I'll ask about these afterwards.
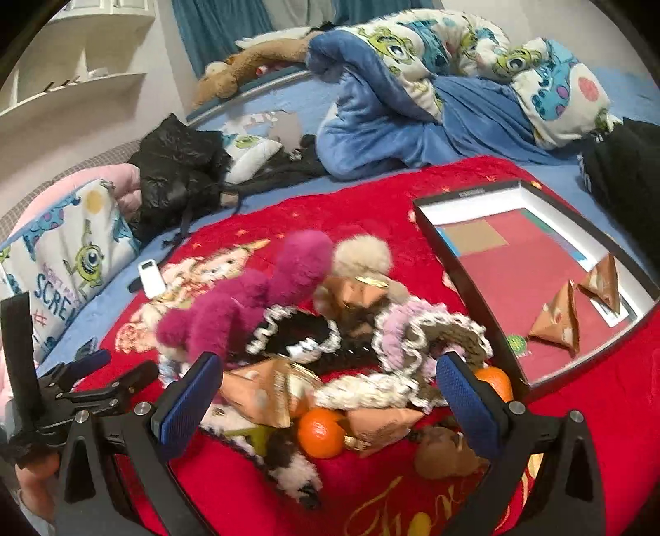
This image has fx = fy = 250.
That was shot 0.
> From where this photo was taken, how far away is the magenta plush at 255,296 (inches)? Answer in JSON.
{"result_in": 7.5}
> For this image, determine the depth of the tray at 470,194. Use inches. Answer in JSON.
{"result_in": 13.4}
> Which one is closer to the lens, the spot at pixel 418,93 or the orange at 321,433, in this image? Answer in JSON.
{"result": "orange at 321,433"}
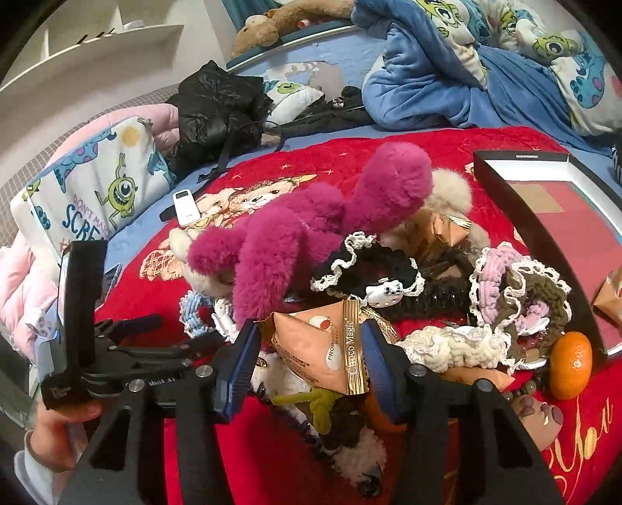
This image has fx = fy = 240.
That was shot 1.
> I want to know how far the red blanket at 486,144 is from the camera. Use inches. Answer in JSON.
{"result_in": 13.7}
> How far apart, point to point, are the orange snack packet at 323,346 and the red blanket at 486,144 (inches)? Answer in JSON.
{"result_in": 20.4}
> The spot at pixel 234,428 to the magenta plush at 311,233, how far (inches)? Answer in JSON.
{"result_in": 5.4}
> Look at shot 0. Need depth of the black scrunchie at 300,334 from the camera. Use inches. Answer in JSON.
{"result_in": 7.7}
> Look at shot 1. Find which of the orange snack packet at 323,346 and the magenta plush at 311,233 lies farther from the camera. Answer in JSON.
{"result": "magenta plush"}
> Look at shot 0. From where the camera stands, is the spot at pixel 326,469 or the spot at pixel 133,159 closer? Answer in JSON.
{"result": "spot at pixel 326,469"}
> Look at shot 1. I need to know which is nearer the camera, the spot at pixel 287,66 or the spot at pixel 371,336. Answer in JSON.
{"result": "spot at pixel 371,336"}
